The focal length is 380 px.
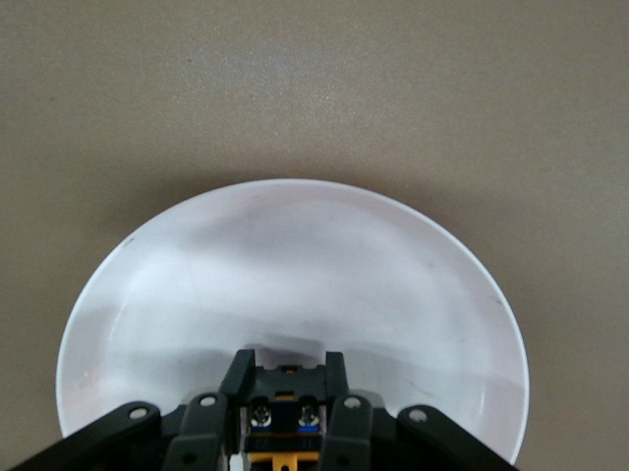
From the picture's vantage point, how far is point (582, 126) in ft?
0.475

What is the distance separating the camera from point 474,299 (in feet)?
0.486

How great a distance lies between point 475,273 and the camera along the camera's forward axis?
0.466 ft

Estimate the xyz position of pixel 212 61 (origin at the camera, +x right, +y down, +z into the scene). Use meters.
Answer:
(-0.038, -0.065, 0.139)

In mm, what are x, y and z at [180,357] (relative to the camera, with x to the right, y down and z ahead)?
(-57, 51, 159)

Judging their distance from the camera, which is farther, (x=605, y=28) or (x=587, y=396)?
(x=587, y=396)

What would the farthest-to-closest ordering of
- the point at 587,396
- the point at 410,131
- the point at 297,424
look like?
the point at 587,396
the point at 410,131
the point at 297,424

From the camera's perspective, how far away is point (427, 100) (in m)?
0.143

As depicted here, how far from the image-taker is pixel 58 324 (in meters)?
0.160

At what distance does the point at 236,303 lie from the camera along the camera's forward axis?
0.155m

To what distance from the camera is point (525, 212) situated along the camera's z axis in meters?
0.152

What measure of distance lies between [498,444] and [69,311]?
0.188 meters

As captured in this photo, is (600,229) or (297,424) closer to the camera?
(297,424)

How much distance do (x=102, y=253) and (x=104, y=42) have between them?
8.0 cm

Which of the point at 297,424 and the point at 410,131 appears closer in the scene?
the point at 297,424

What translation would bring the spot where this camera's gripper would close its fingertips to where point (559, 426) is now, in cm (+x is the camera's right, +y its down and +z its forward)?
(12.2, 2.7, 0.8)

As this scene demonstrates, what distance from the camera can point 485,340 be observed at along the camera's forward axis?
15.2 centimetres

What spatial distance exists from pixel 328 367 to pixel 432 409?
0.043m

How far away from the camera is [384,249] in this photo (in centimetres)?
14.7

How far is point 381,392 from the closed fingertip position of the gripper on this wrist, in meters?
0.039

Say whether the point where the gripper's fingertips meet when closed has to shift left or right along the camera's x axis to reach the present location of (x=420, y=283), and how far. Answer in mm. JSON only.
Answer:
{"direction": "right", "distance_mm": 52}

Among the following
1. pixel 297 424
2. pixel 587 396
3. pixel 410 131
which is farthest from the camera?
pixel 587 396

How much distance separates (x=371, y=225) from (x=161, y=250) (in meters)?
0.080

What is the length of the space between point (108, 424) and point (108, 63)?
0.123 meters

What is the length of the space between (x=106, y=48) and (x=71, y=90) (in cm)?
2.1

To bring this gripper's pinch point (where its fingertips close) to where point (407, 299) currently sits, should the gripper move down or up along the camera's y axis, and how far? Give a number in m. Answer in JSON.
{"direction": "up", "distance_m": 0.034}

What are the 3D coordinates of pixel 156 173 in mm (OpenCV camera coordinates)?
(-62, -25, 147)
